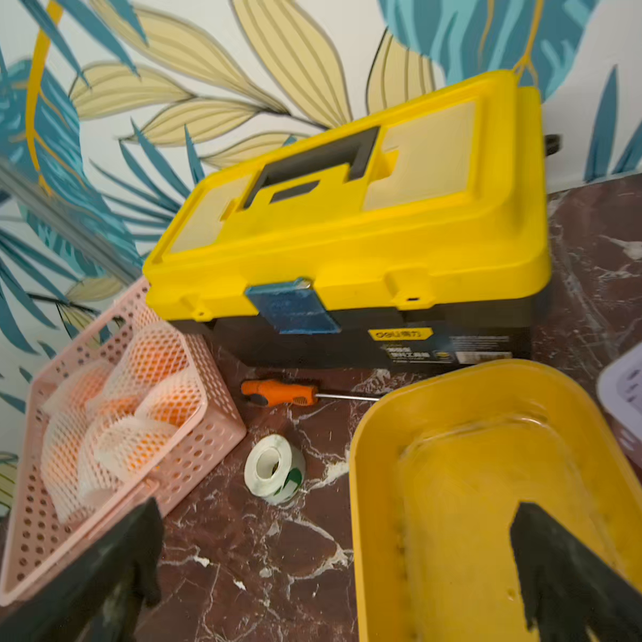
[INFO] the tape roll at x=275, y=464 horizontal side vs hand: left
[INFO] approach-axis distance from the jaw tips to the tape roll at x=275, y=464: 7.7 in
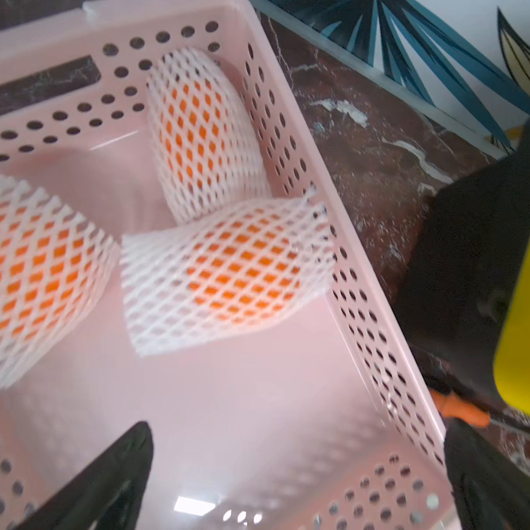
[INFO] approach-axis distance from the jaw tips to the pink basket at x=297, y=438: 3.8 in
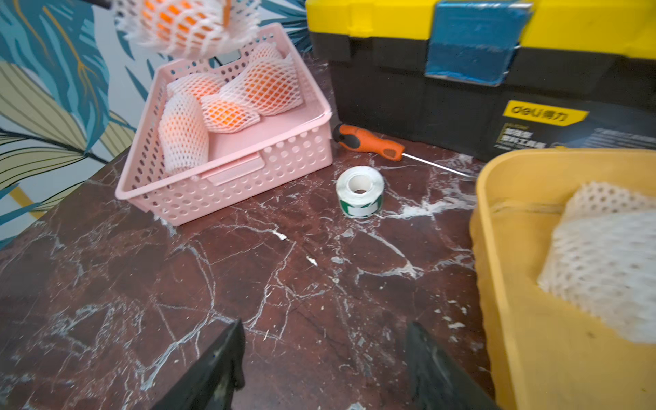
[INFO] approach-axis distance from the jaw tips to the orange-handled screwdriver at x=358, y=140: 9.8 in
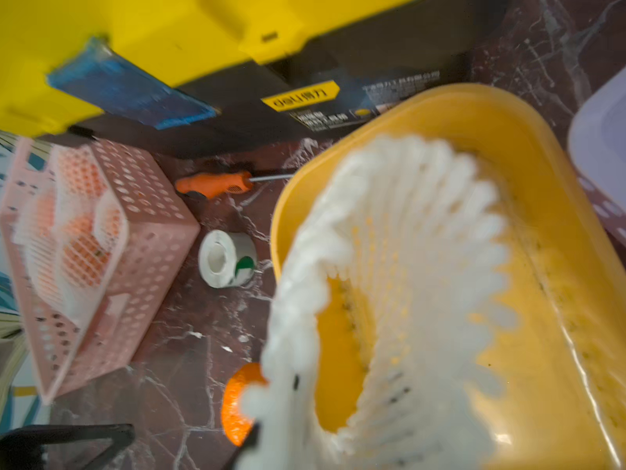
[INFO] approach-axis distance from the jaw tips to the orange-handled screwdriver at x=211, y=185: 8.1 in
